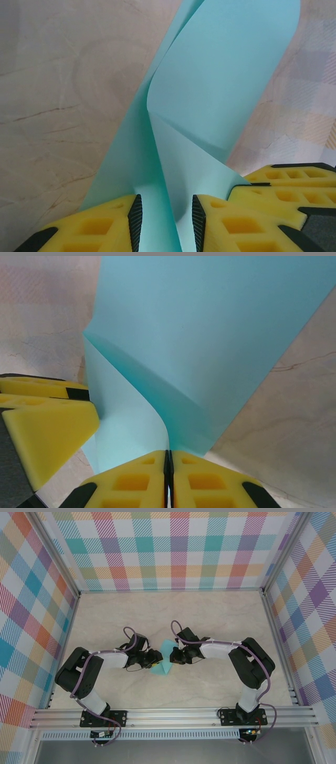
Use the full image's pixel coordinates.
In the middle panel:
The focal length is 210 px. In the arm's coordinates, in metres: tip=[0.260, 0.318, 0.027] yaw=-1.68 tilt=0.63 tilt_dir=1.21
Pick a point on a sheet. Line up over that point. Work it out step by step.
Sheet: at (210, 324)
Spot straight below the gripper: (185, 444)
Gap right in the image ≈ 0.011 m
Gap up in the image ≈ 0.059 m
Image right, in the arm's axes = (cos(yaw), sin(yaw)) = (cos(-1.68), sin(-1.68)) = (-0.109, -0.994)
Image up, in the arm's axes = (-sin(yaw), cos(yaw)) = (0.994, -0.109)
Move = gap right × image right + gap up × image up = 0.011 × (-0.109, -0.994) + 0.059 × (0.994, -0.109) = (0.057, -0.017) m
Goal = tip + move = (0.260, 0.318) + (0.057, -0.017) = (0.317, 0.301) m
Distance to move = √(0.057² + (-0.017)²) = 0.059 m
Already lined up (within 0.02 m)? 0.059 ≥ 0.02, so no
